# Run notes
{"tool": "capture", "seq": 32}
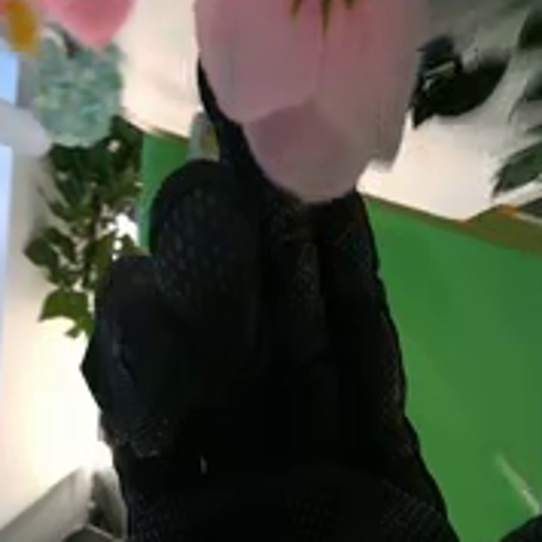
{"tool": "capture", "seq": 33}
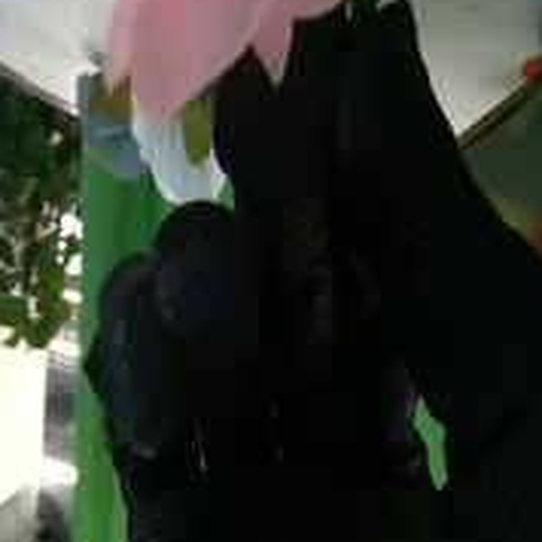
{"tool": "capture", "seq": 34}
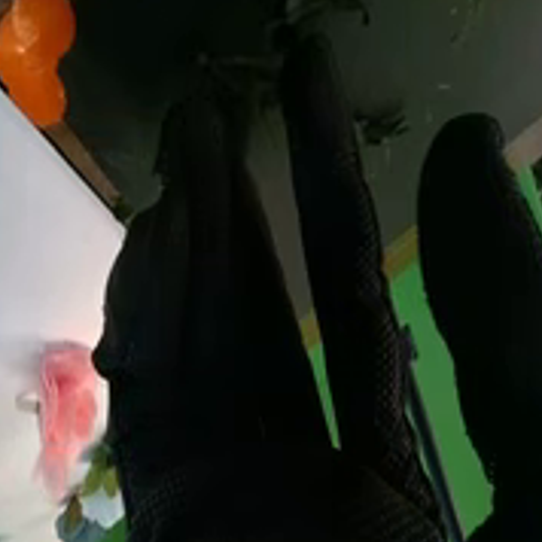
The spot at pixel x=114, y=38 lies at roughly 0.10m from the camera.
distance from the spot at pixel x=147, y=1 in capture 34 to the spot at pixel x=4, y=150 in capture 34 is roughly 0.05m
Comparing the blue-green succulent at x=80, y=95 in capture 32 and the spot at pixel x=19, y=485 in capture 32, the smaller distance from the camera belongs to the blue-green succulent at x=80, y=95 in capture 32.
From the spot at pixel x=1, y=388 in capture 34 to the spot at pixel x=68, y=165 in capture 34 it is 0.10m.
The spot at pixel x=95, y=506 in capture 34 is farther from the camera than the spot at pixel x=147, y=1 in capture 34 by 0.17m.
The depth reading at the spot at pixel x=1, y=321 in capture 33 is 2.59m.
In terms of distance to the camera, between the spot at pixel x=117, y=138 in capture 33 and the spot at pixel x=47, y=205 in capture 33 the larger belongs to the spot at pixel x=47, y=205 in capture 33.
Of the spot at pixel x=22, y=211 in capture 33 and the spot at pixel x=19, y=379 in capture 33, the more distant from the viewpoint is the spot at pixel x=19, y=379 in capture 33.
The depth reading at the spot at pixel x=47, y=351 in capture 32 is 2.90m.
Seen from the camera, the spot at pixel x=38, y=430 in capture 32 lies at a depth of 2.91m.
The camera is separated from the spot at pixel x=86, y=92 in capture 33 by 0.19m.
